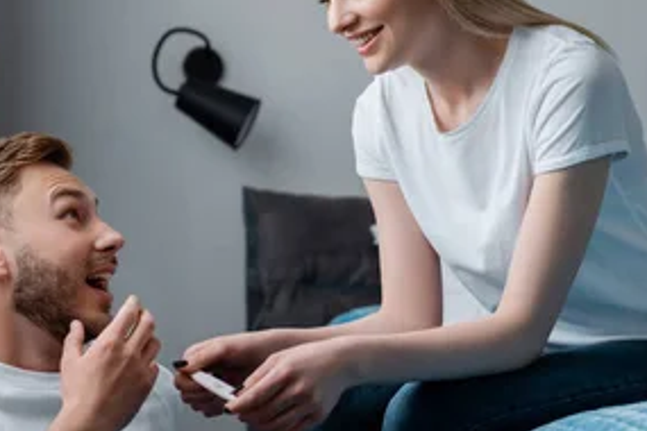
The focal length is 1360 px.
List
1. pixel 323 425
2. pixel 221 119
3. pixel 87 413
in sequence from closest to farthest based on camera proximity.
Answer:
pixel 87 413, pixel 323 425, pixel 221 119

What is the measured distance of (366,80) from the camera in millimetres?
3179

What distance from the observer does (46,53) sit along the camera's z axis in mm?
3017

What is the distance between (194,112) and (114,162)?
22cm

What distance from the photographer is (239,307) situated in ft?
10.1

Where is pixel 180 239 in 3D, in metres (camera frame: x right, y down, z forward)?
(-0.32, 0.05, 3.08)

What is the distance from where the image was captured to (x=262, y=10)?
3.13 metres

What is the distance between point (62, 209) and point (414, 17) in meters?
0.53

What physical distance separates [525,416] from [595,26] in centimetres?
197

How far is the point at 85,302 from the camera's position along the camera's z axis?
139 cm

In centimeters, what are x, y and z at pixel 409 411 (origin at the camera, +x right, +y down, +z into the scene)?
(9, 21, 147)

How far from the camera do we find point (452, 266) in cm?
179

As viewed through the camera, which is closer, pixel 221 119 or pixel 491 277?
pixel 491 277

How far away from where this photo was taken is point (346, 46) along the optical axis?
10.4 ft

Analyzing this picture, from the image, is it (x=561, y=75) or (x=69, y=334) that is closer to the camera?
(x=69, y=334)

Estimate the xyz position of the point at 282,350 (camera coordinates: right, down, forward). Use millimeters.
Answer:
(-45, 149, 1496)

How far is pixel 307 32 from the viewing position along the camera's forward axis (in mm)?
3149

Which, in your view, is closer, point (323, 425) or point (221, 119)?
point (323, 425)

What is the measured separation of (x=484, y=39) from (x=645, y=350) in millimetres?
440

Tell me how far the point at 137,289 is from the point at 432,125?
1438 millimetres

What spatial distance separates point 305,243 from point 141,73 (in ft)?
1.78

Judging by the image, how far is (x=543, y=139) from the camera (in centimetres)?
159

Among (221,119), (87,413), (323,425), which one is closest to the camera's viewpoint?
(87,413)
